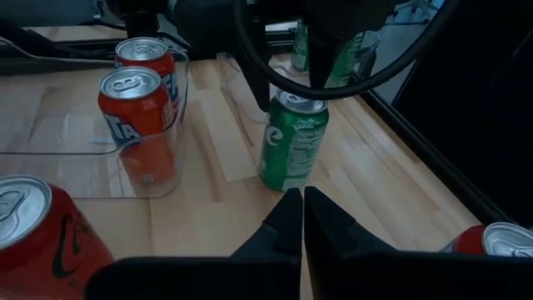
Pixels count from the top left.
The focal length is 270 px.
Answer true or false: the red soda can near column 134, row 102 is to the right of the green can near column 298, row 115. Answer in JSON.
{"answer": "false"}

If a tracker's offset is estimated x minus true x (rightward positive), and it put the estimate on the red soda can near column 134, row 102 when the truth was the green can near column 298, row 115, is the offset positive or negative? Answer in JSON.
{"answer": "negative"}

